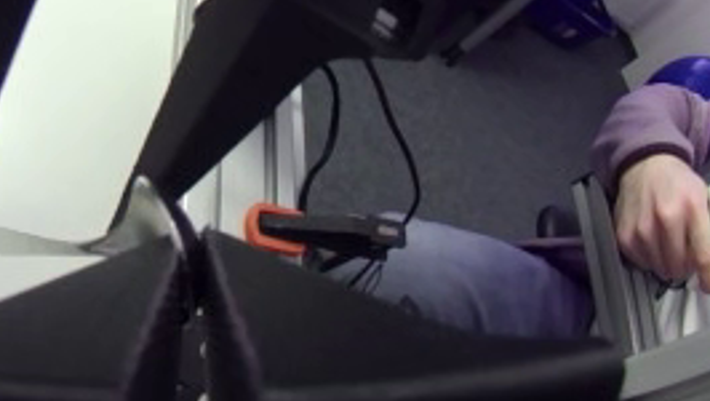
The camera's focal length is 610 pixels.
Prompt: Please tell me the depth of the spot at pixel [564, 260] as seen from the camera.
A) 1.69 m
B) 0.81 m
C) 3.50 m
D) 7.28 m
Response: B

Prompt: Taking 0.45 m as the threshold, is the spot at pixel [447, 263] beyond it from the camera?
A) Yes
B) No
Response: A

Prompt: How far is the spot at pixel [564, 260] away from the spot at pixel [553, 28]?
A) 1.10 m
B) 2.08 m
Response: B

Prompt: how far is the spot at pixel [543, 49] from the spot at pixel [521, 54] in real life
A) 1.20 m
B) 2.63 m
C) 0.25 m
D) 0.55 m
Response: C

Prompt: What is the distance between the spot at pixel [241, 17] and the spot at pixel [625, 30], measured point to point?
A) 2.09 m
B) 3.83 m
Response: B

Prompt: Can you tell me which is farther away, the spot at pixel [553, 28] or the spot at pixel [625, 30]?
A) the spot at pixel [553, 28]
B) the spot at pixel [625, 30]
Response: B

